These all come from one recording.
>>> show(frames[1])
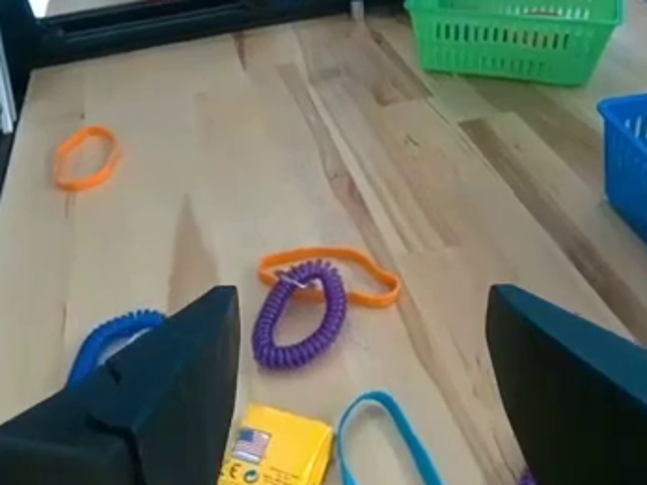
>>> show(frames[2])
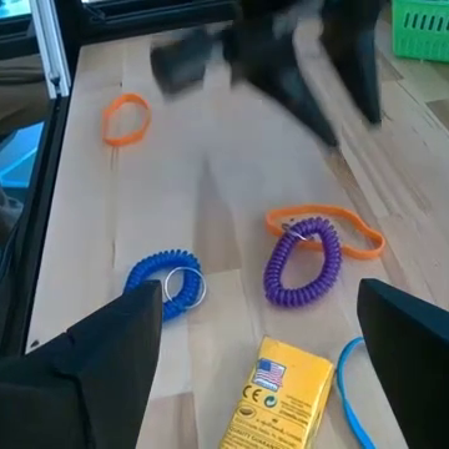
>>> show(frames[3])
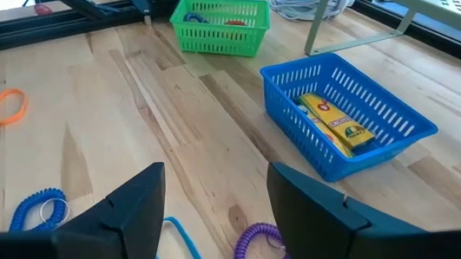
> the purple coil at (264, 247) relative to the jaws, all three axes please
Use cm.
right 4.9 cm / down 13.0 cm / forward 9.4 cm
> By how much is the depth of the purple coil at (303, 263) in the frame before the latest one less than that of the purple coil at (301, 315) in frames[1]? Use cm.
5.3 cm
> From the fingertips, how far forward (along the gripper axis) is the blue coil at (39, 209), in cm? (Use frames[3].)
12.7 cm
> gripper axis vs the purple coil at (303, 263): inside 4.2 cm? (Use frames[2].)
no
